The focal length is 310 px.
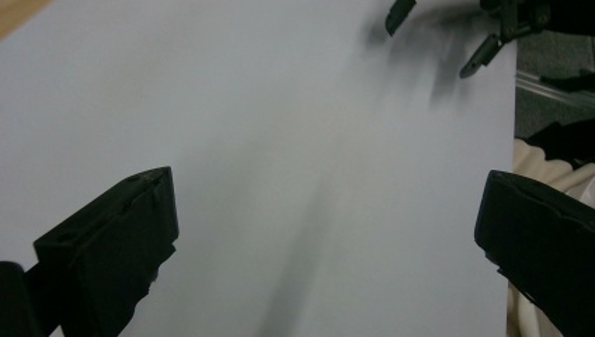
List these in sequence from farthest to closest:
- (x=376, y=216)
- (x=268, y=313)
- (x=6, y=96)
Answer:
(x=6, y=96) > (x=376, y=216) > (x=268, y=313)

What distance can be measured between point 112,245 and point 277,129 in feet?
0.721

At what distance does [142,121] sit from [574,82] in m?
1.598

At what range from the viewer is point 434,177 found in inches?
10.37

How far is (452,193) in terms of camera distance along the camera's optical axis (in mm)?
258

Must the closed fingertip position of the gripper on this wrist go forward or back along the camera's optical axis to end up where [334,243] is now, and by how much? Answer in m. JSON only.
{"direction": "forward", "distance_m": 0.118}

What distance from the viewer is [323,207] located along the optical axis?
0.244m

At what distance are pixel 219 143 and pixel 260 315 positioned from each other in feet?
0.463

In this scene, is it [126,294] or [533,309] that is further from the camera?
[533,309]

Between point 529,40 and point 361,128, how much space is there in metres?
1.529

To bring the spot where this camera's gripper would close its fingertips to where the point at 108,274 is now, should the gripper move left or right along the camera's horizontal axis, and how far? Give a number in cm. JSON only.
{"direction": "left", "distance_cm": 4.8}

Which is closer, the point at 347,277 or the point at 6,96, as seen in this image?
the point at 347,277

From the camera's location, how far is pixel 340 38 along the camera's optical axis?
33.9 centimetres

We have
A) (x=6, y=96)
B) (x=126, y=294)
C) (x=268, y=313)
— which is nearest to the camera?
(x=126, y=294)

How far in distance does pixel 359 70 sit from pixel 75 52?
0.286 meters

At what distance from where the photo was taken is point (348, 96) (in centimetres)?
30.0

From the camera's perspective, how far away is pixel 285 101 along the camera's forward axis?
291 mm

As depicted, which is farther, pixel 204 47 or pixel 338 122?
pixel 204 47

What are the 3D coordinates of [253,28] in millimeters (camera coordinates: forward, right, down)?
(335, -49, -155)

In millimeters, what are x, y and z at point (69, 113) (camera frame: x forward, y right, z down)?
(267, -202, -49)

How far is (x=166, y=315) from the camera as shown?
0.201m

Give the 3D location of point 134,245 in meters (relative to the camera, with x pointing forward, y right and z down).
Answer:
(0.070, -0.038, 0.018)

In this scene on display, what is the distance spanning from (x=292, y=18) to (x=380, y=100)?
144 mm

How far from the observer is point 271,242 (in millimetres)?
228

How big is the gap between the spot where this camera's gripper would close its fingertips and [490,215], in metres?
0.053

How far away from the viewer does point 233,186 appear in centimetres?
24.8

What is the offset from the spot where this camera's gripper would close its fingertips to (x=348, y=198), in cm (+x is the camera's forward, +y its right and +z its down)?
(13.6, 3.2, 1.7)
